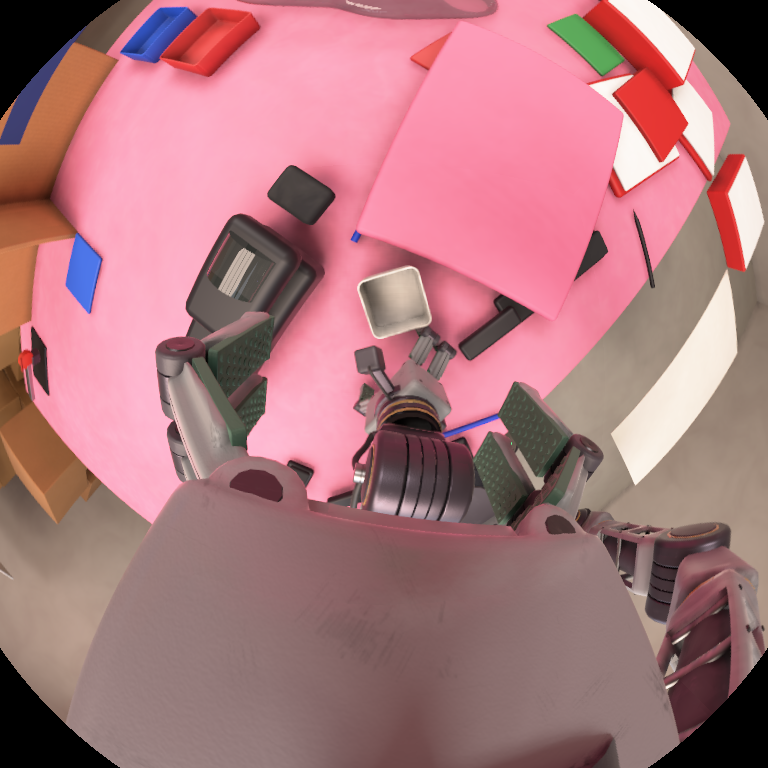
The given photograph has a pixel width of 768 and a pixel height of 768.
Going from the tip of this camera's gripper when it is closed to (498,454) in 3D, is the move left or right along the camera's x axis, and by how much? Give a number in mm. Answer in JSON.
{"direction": "right", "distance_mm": 53}

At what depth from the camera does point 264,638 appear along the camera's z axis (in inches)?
0.69

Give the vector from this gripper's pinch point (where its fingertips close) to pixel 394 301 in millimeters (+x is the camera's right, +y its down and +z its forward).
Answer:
(13, -119, 244)

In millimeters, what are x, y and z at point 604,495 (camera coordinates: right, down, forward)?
(1845, 933, 1711)

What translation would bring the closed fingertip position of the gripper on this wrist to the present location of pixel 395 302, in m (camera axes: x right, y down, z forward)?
(0.015, -0.118, 0.245)

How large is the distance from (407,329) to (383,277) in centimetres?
8.4

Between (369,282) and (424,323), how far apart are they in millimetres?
96

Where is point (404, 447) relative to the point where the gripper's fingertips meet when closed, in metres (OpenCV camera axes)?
(0.013, 0.038, 0.061)

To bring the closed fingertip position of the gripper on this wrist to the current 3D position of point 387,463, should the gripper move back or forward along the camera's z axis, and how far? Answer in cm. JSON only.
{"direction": "forward", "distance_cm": 4.9}

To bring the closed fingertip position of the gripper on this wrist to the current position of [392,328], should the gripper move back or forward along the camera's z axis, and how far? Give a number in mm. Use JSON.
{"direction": "forward", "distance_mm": 234}

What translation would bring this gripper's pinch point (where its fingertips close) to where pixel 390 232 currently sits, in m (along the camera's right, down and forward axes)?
(0.007, -0.188, 0.175)

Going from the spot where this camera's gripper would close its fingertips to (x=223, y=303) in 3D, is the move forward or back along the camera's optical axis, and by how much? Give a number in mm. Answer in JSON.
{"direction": "forward", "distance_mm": 137}

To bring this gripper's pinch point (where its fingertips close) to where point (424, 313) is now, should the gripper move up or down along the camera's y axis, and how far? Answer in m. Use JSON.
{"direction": "up", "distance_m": 0.102}

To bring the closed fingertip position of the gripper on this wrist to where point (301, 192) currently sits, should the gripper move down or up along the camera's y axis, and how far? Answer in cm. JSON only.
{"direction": "up", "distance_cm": 21.7}

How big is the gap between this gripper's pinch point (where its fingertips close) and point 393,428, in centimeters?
12.0

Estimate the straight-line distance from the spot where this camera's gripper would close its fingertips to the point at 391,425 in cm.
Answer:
12.1

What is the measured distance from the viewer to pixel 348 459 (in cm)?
49.9

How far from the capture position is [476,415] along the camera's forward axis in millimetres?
456

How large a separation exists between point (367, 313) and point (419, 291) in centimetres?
8.4

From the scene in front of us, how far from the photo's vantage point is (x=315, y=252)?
1.129ft
